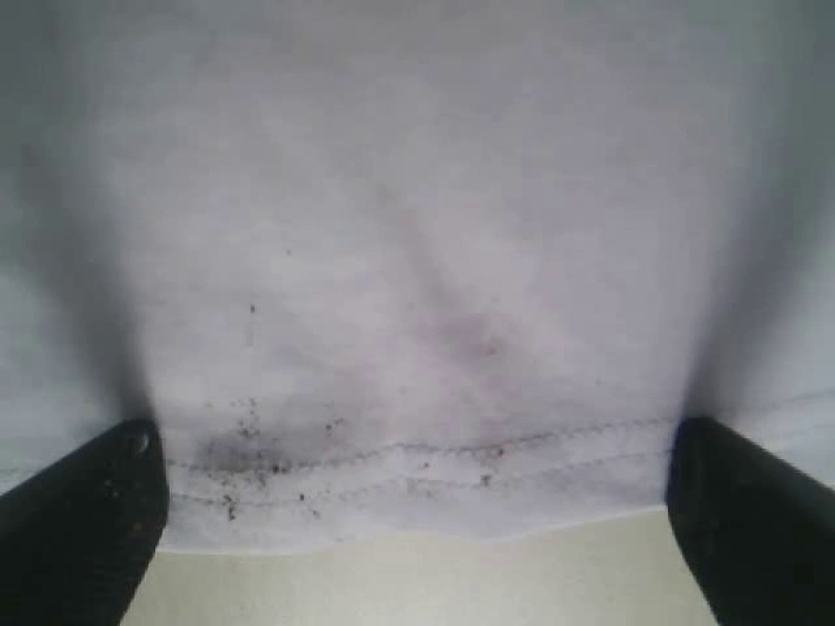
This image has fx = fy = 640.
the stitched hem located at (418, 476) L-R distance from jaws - Left 0.1 centimeters.
